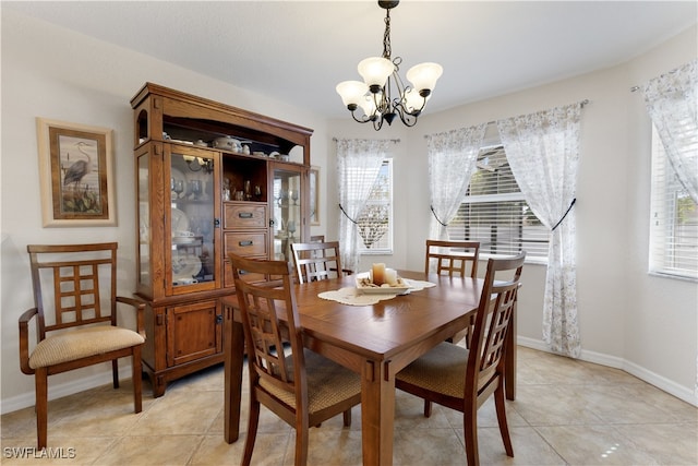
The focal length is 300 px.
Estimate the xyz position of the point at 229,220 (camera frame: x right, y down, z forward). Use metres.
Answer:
(-0.98, -0.10, 2.47)

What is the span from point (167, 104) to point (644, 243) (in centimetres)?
371

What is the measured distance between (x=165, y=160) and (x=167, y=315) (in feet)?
3.56

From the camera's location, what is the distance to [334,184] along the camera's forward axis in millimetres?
3809

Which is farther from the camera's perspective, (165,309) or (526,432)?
(165,309)

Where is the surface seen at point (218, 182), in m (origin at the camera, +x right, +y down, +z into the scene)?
(-1.03, -0.40, 2.38)

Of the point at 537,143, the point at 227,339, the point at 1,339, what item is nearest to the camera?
the point at 227,339

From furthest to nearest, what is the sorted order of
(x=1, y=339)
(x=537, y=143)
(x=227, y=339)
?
1. (x=537, y=143)
2. (x=1, y=339)
3. (x=227, y=339)

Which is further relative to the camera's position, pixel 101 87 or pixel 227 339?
pixel 101 87

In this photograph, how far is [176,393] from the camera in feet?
7.04

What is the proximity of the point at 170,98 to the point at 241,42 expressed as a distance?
65 centimetres

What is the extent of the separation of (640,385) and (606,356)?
0.34 meters

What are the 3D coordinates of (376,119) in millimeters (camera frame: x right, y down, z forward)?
(179, -729, 1940)

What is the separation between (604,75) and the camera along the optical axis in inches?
101

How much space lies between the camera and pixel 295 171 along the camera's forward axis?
2.96 m

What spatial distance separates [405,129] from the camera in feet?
12.5

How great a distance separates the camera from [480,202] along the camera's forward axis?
3354mm

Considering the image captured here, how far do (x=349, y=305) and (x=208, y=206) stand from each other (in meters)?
1.49

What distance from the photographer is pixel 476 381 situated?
1.29 m

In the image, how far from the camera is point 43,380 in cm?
161

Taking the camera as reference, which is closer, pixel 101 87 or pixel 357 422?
pixel 357 422

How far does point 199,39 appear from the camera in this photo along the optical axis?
2182mm

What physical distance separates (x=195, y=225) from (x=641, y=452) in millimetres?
3087
